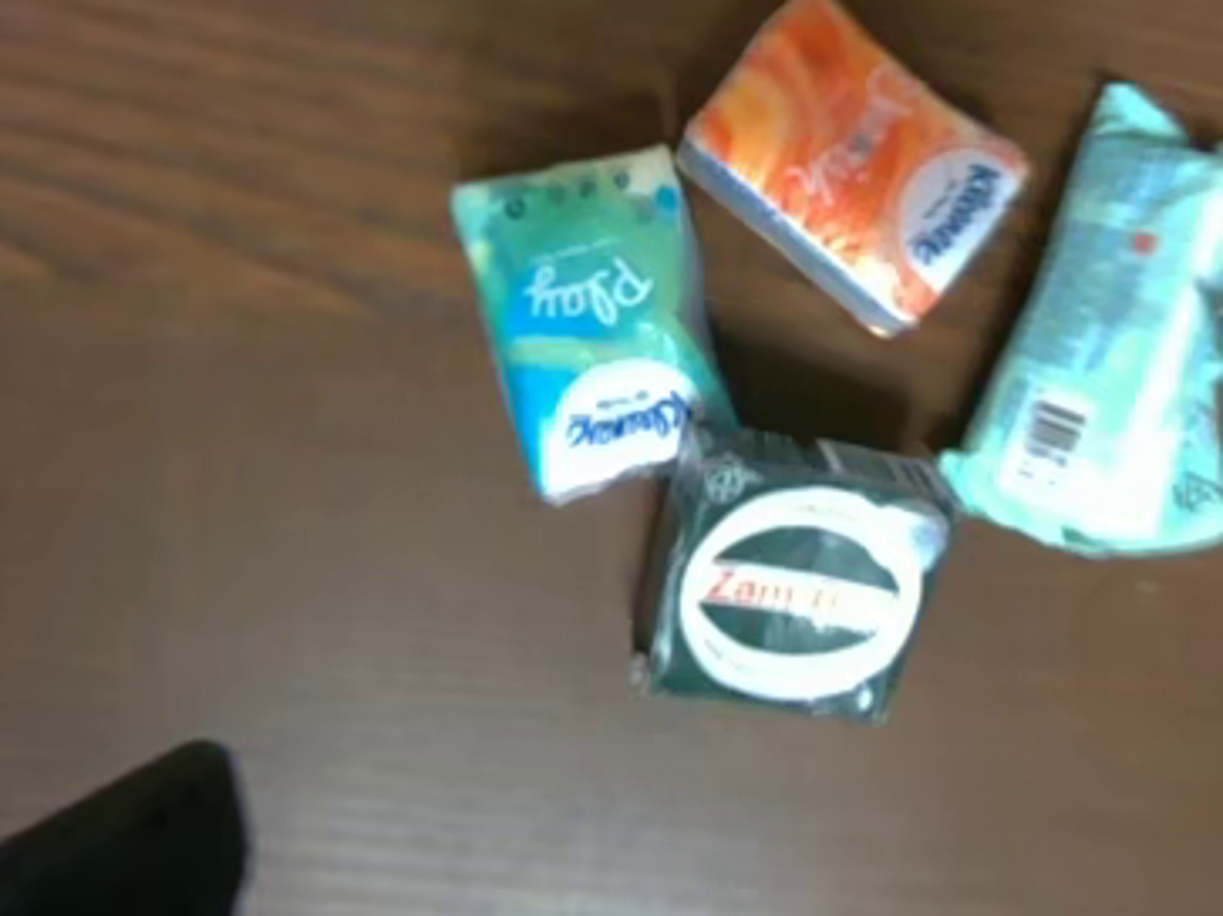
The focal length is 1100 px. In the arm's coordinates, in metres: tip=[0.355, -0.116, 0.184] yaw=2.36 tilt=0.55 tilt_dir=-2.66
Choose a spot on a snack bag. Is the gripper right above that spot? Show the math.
Snack bag: at (843, 163)
Where the gripper would land: (622, 597)
Offset right in the picture: about 0.048 m
Offset up in the picture: about 0.107 m
Picture right, in the arm's axes = (cos(yaw), sin(yaw)) = (cos(2.36), sin(2.36)) = (-0.710, 0.704)
Picture up, in the arm's axes = (-sin(yaw), cos(yaw)) = (-0.704, -0.710)
Move = offset right * picture right + offset up * picture up = 0.048 * (-0.710, 0.704) + 0.107 * (-0.704, -0.710) = (-0.109, -0.042) m
New position = tip + move = (0.355, -0.116) + (-0.109, -0.042) = (0.246, -0.158) m
Length of the move = sqrt((-0.109)^2 + (-0.042)^2) = 0.117 m
Lined up (within 0.02 m)? 0.117 >= 0.02, so no
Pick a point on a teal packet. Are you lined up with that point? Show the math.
Teal packet: at (1187, 234)
Where the gripper would land: (622, 597)
Offset right in the picture: about 0.137 m
Offset up in the picture: about 0.094 m
Picture right, in the arm's axes = (cos(yaw), sin(yaw)) = (cos(2.36), sin(2.36)) = (-0.710, 0.704)
Picture up, in the arm's axes = (-sin(yaw), cos(yaw)) = (-0.704, -0.710)
Move = offset right * picture right + offset up * picture up = 0.137 * (-0.710, 0.704) + 0.094 * (-0.704, -0.710) = (-0.163, 0.030) m
New position = tip + move = (0.355, -0.116) + (-0.163, 0.030) = (0.192, -0.086) m
Length of the move = sqrt((-0.163)^2 + 0.030^2) = 0.166 m
Lined up (within 0.02 m)? 0.166 >= 0.02, so no
